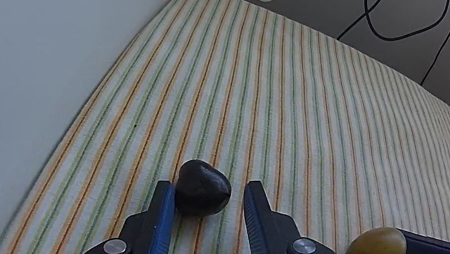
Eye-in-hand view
Prompt: To shift a digital zoom from framing the yellow-green fruit seen at (371, 248) to framing the dark fruit seen at (203, 190), which horizontal direction must the view pan in the image, left or right? Format: JSON
Response: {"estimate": "left"}

Prompt: One person says the dark fruit seen at (203, 190) is left of the yellow-green fruit seen at (371, 248) in the camera view; another says right. Which word did the mistaken person use: right or left? Format: JSON
Response: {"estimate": "right"}

Prompt: Which half of the frame is the better place to drop a tool that must not touch the part of the striped cloth seen at (350, 149), right or left? Format: JSON
Response: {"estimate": "left"}

Prompt: Relative to the striped cloth seen at (350, 149), is the camera's pointing error a leftward one? Format: JSON
Response: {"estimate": "yes"}

